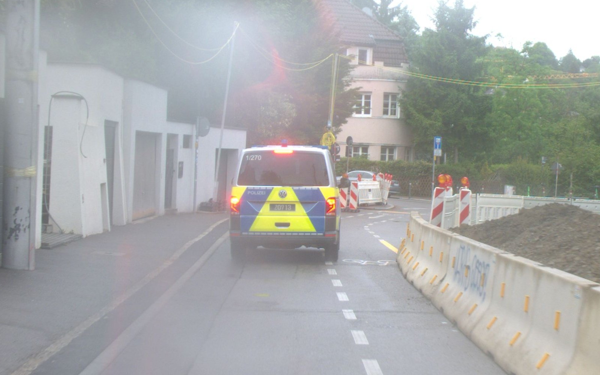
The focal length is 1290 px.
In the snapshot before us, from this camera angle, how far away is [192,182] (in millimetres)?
38079

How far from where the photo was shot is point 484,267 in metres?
13.2

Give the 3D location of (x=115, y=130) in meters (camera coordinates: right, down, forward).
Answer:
(-3.93, -1.21, 27.53)

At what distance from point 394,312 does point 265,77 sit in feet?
119

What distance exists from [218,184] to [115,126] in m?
13.9

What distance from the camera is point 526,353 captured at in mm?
9750

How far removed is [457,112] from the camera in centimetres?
7449

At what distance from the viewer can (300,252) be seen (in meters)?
20.8

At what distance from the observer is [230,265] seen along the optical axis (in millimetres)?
20351

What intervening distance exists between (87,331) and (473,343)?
3.47 meters

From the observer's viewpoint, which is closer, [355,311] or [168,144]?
[355,311]

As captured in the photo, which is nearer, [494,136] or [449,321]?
[449,321]

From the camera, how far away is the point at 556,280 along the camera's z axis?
950cm

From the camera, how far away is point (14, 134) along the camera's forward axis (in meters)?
16.9

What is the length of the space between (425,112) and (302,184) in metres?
55.4

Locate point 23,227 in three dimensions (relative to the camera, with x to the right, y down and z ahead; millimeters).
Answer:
(-3633, 519, 16949)

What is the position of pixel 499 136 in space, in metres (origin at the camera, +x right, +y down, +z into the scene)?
(11.72, -2.98, 75.75)

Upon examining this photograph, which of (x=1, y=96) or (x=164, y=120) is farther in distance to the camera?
(x=164, y=120)

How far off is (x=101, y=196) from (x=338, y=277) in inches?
307

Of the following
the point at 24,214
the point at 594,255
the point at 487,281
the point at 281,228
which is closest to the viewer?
the point at 594,255

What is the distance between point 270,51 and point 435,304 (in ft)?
119

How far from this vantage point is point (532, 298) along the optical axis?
33.6 feet

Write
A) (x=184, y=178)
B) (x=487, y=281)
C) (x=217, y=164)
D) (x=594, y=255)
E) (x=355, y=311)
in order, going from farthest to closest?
(x=217, y=164) > (x=184, y=178) > (x=355, y=311) > (x=487, y=281) > (x=594, y=255)
